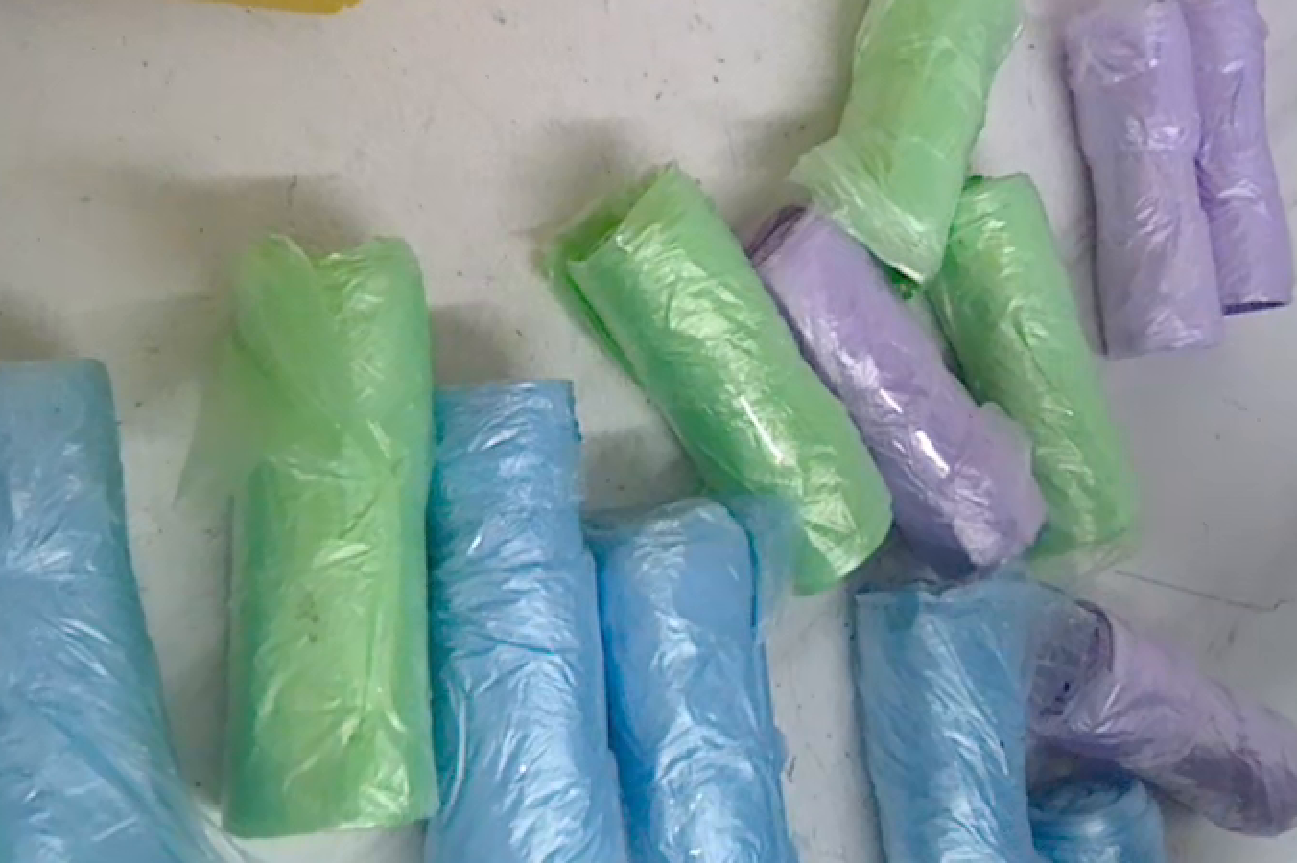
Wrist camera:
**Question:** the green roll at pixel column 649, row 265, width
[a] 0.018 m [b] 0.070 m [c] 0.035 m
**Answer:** [c] 0.035 m

